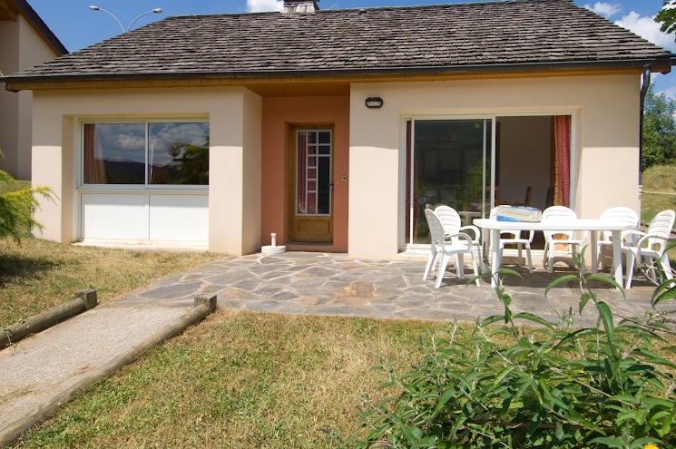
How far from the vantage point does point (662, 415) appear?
3.51 ft

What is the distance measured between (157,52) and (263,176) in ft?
11.0

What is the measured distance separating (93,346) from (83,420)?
1.37 m

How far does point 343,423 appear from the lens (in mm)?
2643

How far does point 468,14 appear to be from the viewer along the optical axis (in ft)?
31.4

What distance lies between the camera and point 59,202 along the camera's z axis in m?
8.90

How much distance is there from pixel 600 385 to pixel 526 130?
377 inches

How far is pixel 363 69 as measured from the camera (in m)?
7.36

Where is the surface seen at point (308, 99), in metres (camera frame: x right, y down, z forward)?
(-0.59, -2.61, 9.14)

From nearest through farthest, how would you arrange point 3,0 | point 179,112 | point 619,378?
point 619,378
point 179,112
point 3,0

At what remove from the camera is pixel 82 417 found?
2835 millimetres

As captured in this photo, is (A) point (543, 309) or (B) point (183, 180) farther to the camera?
(B) point (183, 180)

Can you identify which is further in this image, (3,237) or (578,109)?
(578,109)

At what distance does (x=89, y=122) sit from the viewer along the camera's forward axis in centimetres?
911

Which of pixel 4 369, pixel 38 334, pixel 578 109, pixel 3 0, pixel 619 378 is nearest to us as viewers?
pixel 619 378

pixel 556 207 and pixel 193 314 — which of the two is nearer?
pixel 193 314

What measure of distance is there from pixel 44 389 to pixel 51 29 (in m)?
17.7

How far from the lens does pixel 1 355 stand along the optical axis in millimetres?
3918

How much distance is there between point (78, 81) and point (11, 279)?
14.6 ft

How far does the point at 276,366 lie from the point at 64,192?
24.6 ft

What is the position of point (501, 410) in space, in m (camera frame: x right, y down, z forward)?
(0.54, 0.61, 1.47)

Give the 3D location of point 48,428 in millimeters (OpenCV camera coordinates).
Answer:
(-1649, 1162, 2721)

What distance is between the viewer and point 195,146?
8.79 metres
